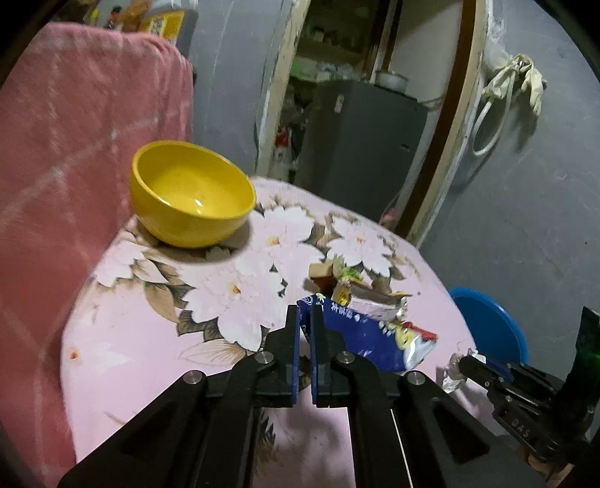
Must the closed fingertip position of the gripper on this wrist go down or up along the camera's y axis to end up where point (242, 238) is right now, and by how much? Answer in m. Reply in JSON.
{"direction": "up", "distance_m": 0.052}

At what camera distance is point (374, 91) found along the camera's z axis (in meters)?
0.834

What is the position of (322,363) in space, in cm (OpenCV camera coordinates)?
(0.8, 4.1, 7.8)

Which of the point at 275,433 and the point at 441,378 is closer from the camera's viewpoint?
the point at 275,433

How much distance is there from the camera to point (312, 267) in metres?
0.230

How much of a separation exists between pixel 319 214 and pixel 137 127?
284mm

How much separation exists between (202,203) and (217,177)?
0.124 feet

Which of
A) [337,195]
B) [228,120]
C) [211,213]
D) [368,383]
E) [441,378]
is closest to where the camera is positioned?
[368,383]

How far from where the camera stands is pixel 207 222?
0.179 m

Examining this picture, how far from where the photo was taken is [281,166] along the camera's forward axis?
1521mm

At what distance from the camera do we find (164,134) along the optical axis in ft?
0.967

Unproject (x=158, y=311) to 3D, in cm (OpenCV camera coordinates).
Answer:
(-10.7, 4.3, 14.5)

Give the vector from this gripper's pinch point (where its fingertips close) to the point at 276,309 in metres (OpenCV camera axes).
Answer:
(-0.022, 0.016, 0.071)

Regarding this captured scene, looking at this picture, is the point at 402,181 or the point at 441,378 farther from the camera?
the point at 402,181

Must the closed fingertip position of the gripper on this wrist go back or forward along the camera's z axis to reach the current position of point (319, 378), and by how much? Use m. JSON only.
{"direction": "back", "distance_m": 0.060}

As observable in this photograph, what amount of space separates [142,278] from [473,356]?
0.299 metres

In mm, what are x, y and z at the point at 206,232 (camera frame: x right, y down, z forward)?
(-83, -18, 190)

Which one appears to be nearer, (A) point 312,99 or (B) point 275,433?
(B) point 275,433

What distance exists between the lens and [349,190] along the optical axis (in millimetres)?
1155

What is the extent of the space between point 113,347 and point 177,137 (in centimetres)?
39.3

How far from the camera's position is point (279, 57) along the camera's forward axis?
1.465ft

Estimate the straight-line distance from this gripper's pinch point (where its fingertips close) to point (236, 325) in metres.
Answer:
0.067

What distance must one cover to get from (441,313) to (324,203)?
24.5 centimetres

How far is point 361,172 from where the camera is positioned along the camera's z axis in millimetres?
1097

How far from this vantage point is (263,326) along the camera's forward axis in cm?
18.1

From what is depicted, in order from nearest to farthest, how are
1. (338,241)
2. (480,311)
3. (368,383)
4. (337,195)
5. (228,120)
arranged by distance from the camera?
(368,383) → (338,241) → (480,311) → (228,120) → (337,195)

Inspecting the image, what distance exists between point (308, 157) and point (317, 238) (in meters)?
1.163
